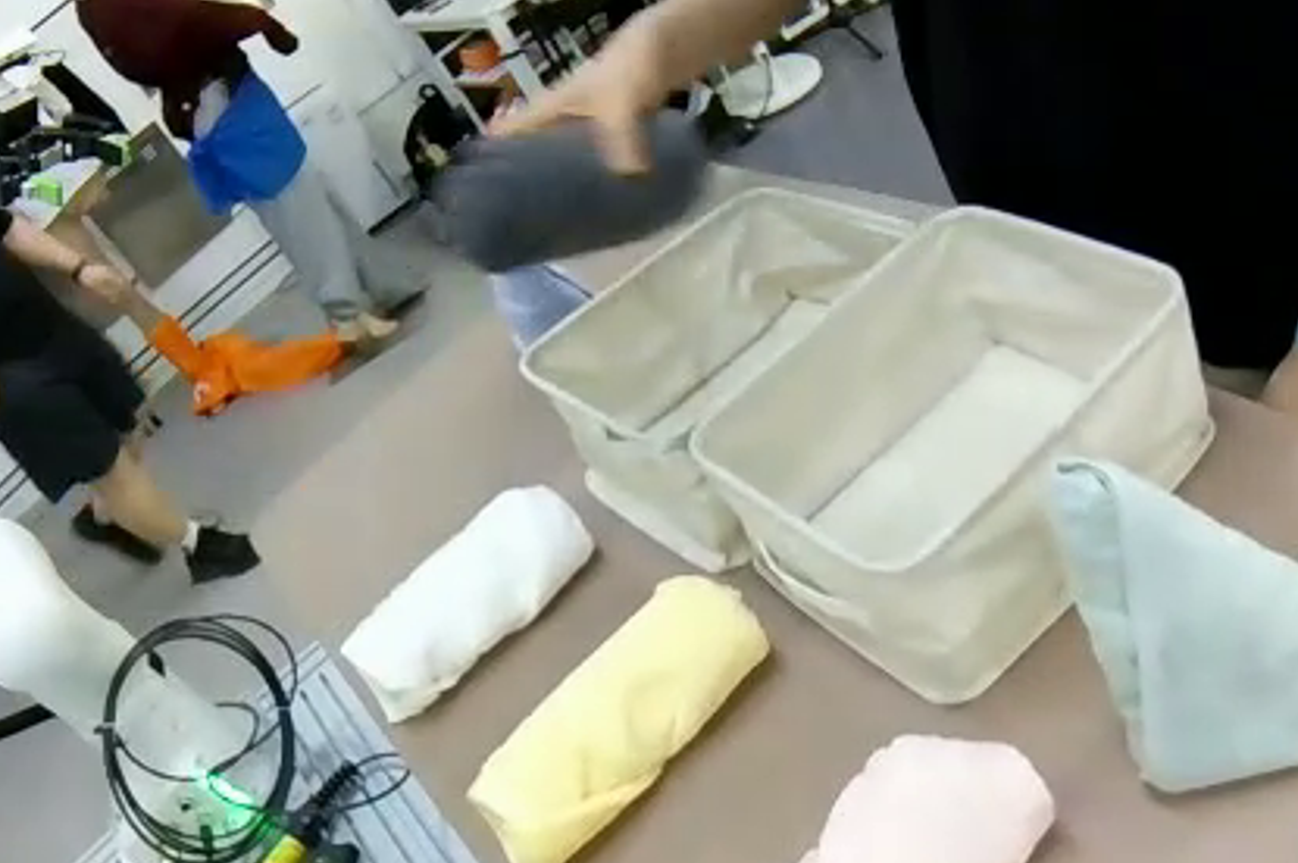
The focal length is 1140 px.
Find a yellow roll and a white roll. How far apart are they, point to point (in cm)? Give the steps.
Yellow roll: pixel (630, 708), depth ≈ 70.9 cm
White roll: pixel (498, 573), depth ≈ 87.4 cm
Gap across the image ≈ 12.6 cm
Depth gap = 87.4 - 70.9 = 16.5 cm
Straight-line distance = √(gap across the image² + depth gap²) = √(12.6² + 16.5²) = 20.8 cm
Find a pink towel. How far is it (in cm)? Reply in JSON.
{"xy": [943, 817], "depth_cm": 54.5}
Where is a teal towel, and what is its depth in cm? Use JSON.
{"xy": [1249, 667], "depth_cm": 48.1}
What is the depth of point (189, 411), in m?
4.12
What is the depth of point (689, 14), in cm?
79.7
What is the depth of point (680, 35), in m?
0.79
